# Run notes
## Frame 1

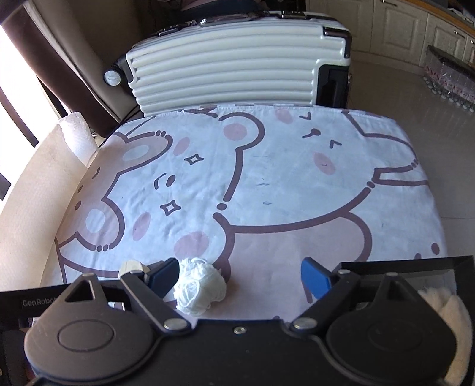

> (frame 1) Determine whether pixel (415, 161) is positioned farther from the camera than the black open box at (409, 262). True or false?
True
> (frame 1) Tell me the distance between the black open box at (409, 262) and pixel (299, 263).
132 mm
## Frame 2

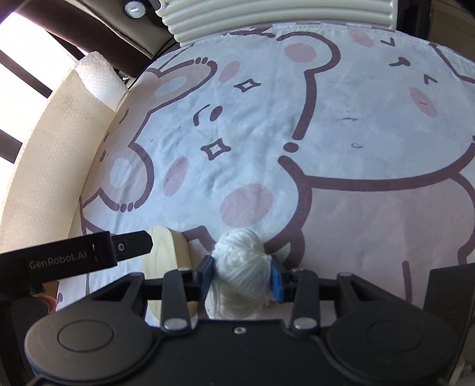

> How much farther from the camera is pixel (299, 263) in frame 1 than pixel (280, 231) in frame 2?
73 mm
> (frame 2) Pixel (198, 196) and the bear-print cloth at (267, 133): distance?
97 mm
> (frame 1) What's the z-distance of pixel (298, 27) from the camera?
286 mm
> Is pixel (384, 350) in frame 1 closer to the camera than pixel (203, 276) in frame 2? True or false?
True
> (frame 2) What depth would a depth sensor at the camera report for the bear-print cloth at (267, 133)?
221 mm
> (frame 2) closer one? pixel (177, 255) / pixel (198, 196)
Pixel (177, 255)
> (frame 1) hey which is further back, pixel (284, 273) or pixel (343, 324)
Pixel (284, 273)
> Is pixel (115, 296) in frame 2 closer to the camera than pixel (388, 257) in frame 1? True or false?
True
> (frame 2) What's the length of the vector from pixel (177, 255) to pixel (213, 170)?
94 mm
